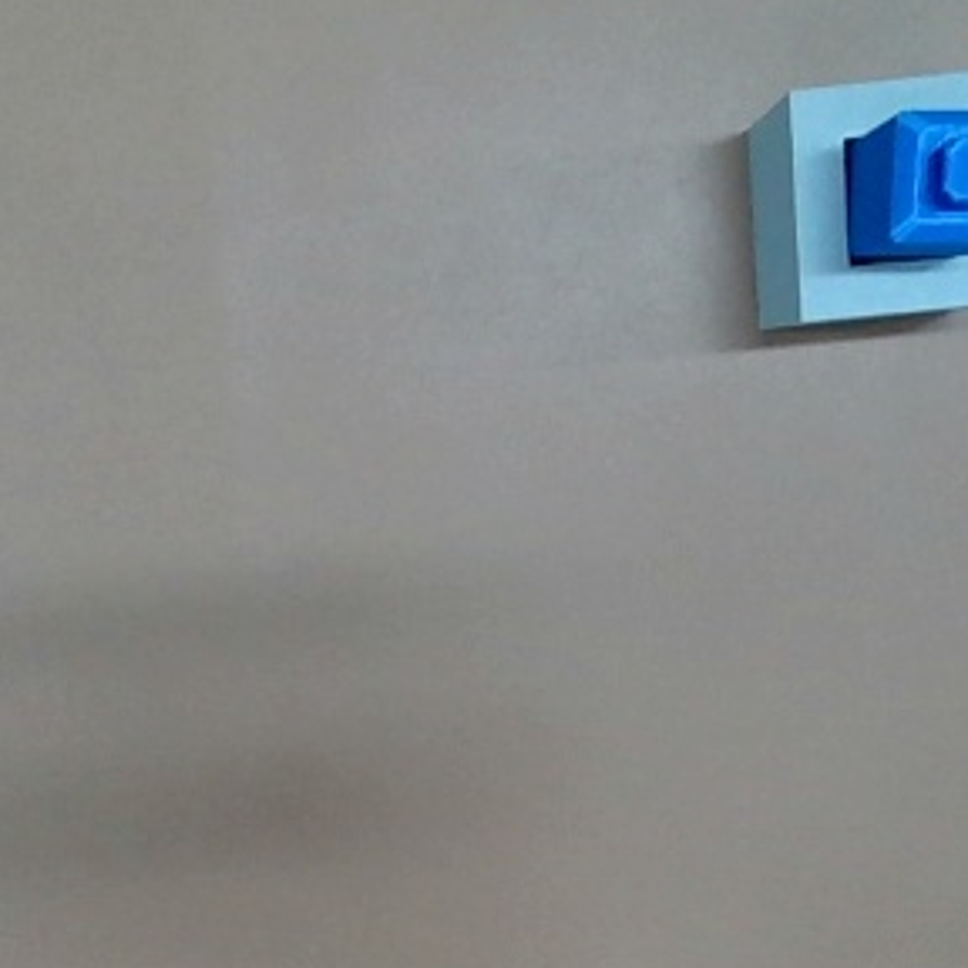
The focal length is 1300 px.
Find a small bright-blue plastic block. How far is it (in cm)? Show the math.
Pixel: (936, 173)
Endpoints: (936, 112), (936, 257)
Size in the image = 257 - 112 = 145 px
Actual size ~ 5.4 cm
Depth = focal length * actual size / size in the image = 1300 * 5.4 / 145 = 48.4 cm
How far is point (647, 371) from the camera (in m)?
0.608
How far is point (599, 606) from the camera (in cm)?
62.7
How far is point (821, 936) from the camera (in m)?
0.652
